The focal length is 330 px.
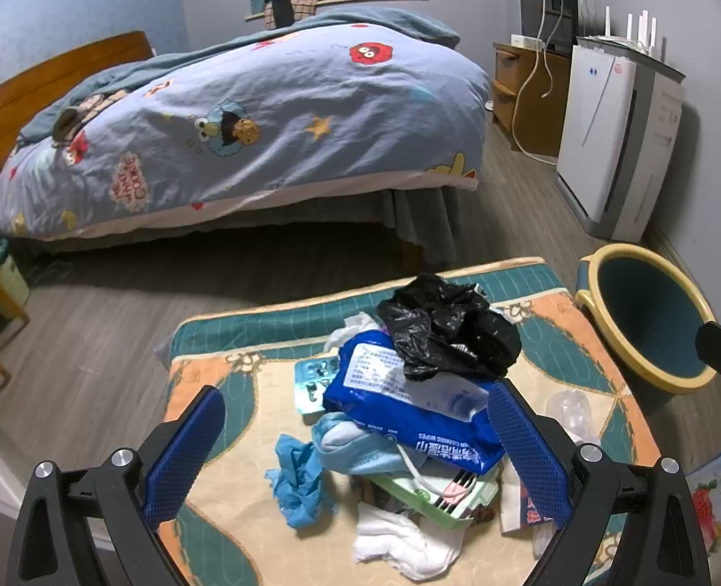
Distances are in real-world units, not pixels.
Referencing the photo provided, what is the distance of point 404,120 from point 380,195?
16.4cm

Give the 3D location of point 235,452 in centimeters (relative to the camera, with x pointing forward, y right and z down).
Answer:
(27.6, -12.1, 15.5)

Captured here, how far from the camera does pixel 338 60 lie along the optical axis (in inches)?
18.46

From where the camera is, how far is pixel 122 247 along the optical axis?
0.989 m

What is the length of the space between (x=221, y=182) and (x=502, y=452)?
65.4 centimetres

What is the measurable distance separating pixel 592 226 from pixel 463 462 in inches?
37.25

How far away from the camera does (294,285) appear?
0.770 meters

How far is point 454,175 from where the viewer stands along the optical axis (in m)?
0.474

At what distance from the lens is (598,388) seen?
0.912ft

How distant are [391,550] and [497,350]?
0.182 meters

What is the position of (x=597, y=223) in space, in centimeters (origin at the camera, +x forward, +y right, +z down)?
(79.4, 72.2, -21.3)

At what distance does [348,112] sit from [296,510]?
0.544m

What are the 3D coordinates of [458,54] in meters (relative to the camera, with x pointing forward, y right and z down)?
(0.463, 0.179, -0.434)

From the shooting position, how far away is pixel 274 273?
0.803 metres

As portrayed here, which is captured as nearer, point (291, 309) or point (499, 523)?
point (499, 523)

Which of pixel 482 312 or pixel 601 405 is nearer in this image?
pixel 482 312

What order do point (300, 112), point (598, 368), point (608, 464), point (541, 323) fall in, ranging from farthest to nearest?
1. point (300, 112)
2. point (541, 323)
3. point (598, 368)
4. point (608, 464)

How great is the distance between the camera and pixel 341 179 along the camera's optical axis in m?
0.536

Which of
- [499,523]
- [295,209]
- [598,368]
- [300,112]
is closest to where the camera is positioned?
[499,523]

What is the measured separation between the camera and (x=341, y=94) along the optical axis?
0.475 m

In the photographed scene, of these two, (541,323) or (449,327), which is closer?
(449,327)

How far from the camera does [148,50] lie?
1.718m

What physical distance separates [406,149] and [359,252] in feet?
1.268
